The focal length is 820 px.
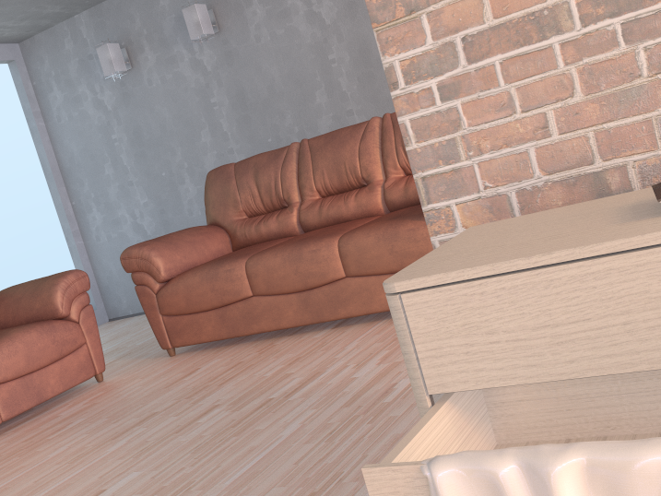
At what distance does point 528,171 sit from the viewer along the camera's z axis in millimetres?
1425

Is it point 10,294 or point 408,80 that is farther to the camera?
point 10,294

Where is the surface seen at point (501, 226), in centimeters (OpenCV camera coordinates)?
(28, -4, 133)

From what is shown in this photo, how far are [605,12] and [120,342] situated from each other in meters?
4.89

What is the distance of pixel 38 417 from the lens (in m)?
3.98

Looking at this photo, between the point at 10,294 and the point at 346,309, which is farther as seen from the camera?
the point at 10,294

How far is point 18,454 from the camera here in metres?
3.34

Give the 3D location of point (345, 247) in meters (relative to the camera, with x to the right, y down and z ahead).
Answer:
(0.07, 0.00, 3.85)

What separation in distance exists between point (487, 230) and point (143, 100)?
5.52 meters

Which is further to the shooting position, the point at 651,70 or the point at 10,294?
the point at 10,294

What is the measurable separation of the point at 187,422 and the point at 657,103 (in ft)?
7.41

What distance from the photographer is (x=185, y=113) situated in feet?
20.6

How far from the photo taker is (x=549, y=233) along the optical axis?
1.11m

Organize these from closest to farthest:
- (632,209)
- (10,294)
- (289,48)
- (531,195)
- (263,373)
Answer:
(632,209) < (531,195) < (263,373) < (10,294) < (289,48)

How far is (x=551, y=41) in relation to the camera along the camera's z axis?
1358 millimetres

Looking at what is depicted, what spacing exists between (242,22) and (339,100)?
0.93 meters

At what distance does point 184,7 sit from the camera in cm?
606

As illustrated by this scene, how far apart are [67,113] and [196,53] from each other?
1444 mm

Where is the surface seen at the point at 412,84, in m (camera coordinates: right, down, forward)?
(0.15, -0.30, 1.49)

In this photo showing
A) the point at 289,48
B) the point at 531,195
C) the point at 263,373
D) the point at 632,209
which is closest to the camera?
the point at 632,209

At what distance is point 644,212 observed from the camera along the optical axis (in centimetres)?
106

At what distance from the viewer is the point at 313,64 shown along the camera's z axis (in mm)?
5665

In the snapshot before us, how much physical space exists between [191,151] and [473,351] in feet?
18.0
